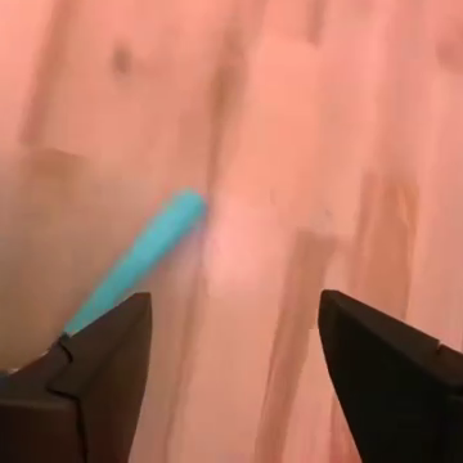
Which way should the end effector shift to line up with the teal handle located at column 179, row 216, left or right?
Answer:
left
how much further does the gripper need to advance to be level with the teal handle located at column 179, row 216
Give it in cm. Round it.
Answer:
14 centimetres
